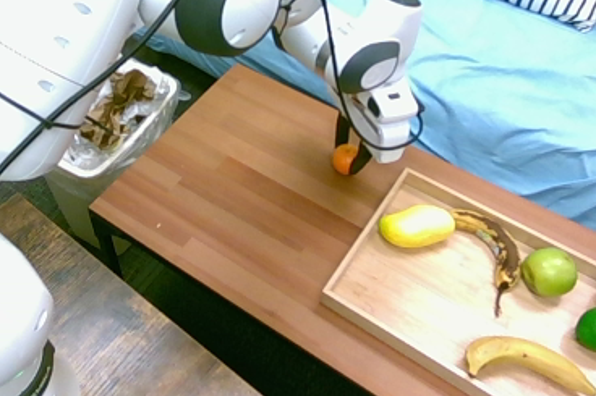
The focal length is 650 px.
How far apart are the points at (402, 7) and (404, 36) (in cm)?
4.5
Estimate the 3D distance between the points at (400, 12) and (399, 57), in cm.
6.3
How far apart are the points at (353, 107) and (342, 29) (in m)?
0.209
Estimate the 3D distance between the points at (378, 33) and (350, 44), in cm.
4.3
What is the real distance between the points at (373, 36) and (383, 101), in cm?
12.9
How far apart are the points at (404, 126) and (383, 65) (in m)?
0.147
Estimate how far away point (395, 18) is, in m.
0.911
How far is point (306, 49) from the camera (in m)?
0.932
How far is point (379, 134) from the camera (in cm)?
102.1
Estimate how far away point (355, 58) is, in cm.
88.6
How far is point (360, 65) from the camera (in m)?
0.886
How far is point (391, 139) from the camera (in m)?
1.002
